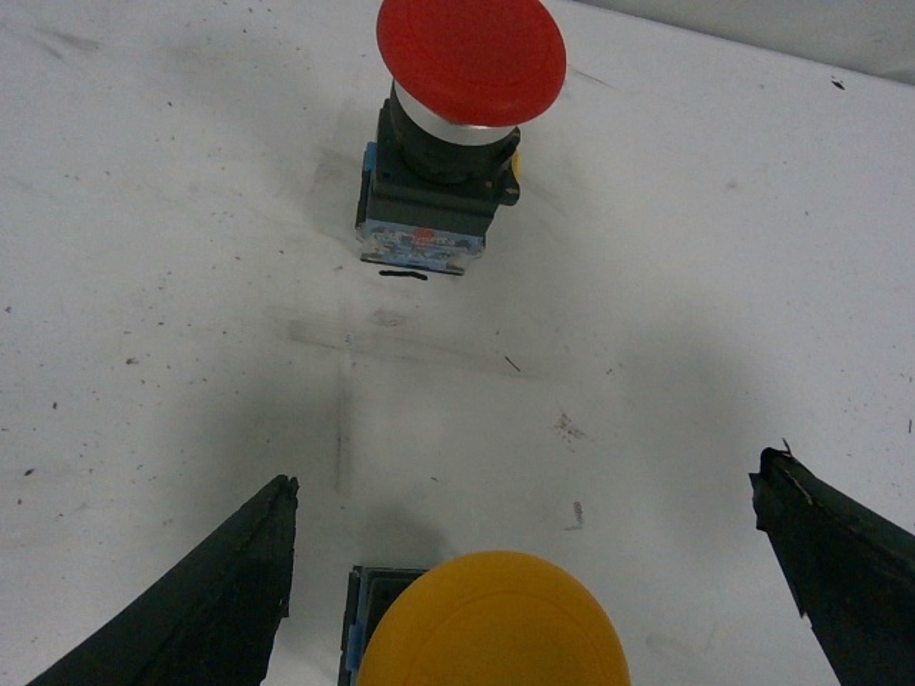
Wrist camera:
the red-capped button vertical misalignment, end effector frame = Up by 6cm.
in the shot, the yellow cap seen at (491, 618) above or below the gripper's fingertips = Below.
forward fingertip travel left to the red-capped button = 5cm.
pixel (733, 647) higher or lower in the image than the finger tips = Lower.
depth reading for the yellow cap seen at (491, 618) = 8cm.
